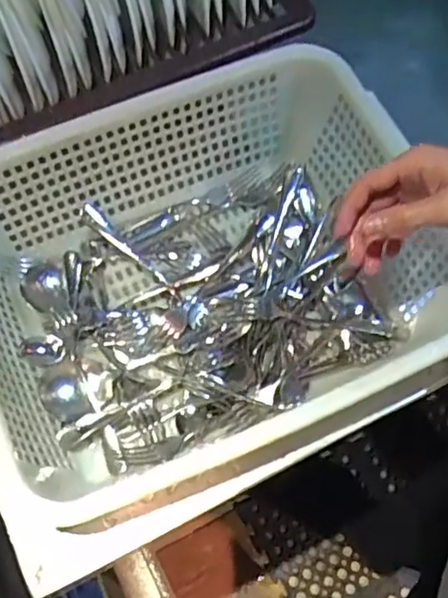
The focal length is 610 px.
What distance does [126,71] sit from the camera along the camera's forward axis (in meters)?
0.634

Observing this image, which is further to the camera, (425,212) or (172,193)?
(172,193)

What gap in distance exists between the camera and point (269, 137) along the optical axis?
68.2cm

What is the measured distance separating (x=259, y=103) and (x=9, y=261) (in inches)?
12.14

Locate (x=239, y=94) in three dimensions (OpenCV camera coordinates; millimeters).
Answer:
(16, -207, 636)

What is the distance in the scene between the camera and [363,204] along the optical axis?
474mm

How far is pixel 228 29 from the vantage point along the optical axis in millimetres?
657

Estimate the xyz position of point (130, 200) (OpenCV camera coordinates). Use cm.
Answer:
(-10.1, -10.6, 67.2)

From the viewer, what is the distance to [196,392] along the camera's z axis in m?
0.575

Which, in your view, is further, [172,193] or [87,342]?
[172,193]

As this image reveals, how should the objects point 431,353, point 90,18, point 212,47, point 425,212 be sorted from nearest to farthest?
point 425,212 → point 431,353 → point 90,18 → point 212,47

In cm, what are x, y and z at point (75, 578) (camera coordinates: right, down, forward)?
(-11.9, 22.4, 47.6)

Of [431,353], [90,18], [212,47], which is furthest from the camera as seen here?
[212,47]

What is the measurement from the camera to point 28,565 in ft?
1.575

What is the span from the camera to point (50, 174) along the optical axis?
60.8 centimetres

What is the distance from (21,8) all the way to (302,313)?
0.385 meters

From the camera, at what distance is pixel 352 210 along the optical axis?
480mm

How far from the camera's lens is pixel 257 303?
23.21 inches

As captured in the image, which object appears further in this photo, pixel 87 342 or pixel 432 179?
pixel 87 342

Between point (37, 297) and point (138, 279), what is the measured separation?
10.5 cm

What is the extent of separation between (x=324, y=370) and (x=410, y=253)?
14.1 centimetres

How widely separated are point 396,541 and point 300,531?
24.3 centimetres

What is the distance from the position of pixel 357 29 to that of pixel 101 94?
623mm
